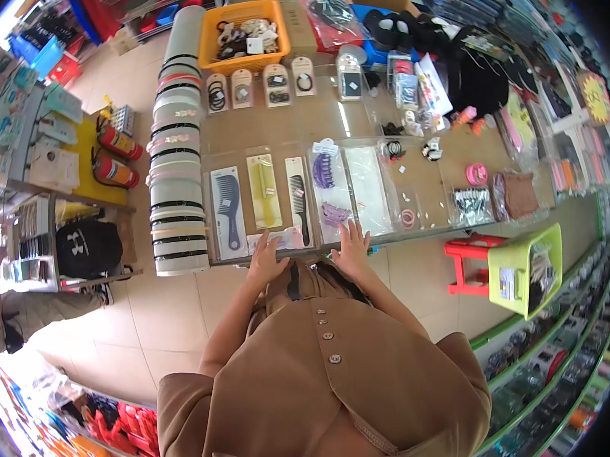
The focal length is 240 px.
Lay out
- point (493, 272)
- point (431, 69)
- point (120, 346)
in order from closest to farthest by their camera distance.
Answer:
point (431, 69) < point (493, 272) < point (120, 346)

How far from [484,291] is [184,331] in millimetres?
2043

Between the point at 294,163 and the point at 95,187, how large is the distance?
3.656 feet

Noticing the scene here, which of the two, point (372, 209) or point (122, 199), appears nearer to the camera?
point (372, 209)

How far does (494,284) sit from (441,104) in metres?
0.920

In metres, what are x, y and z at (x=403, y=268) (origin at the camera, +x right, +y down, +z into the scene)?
(0.635, 0.257, 1.394)

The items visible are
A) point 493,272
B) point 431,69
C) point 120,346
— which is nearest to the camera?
point 431,69

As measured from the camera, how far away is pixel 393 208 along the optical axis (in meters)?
0.650

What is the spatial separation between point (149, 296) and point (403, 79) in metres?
1.772

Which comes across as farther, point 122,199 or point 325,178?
point 122,199

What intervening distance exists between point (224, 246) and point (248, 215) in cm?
11.1

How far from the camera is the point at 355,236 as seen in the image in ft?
1.806

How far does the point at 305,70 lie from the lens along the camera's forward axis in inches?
24.41

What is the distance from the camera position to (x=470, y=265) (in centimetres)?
159.3

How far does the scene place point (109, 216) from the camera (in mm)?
1019

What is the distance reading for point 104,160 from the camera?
3.012ft

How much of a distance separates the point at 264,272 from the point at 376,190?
0.405 meters

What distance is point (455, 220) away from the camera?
2.221ft

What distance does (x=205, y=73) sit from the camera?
59.1 cm

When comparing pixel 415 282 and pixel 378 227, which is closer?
pixel 378 227

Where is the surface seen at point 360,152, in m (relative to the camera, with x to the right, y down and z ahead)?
(0.169, -0.225, 0.663)

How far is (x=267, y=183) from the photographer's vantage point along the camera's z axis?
63.5cm

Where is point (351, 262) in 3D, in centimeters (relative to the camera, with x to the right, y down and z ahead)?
(10.2, 7.4, 49.9)
